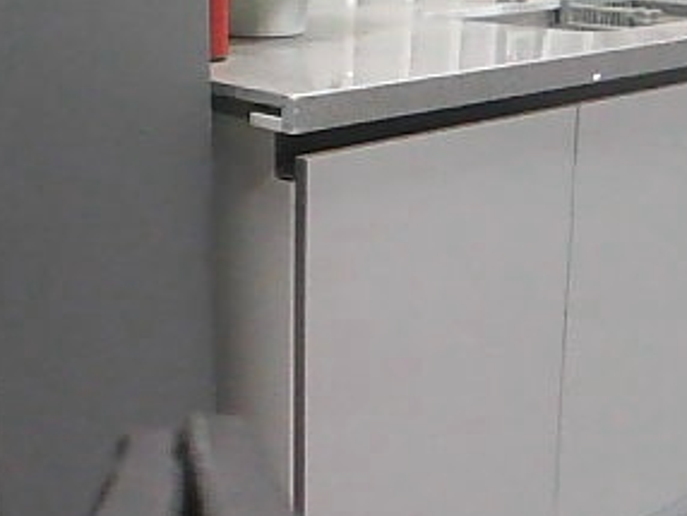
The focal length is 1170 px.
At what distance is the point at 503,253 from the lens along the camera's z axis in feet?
4.884

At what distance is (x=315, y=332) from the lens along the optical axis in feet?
4.114

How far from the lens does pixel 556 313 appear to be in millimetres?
1596

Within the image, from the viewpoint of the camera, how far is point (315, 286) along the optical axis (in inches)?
49.06

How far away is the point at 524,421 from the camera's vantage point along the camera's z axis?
158.4 centimetres

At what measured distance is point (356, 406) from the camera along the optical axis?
4.333 feet

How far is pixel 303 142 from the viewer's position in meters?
1.210
